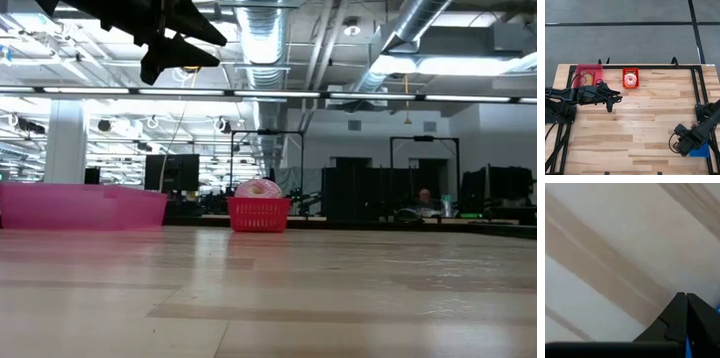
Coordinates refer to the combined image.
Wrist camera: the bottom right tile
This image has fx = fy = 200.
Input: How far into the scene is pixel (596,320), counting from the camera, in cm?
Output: Somewhere near 17.2 centimetres.
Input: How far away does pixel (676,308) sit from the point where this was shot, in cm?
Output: 8.2 centimetres.
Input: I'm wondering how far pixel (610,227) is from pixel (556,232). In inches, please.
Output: Looks like 1.5 inches.
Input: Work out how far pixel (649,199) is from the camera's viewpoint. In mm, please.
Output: 136 millimetres, roughly.
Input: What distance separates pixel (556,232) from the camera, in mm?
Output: Around 153 millimetres.
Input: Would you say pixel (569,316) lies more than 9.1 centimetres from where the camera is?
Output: yes
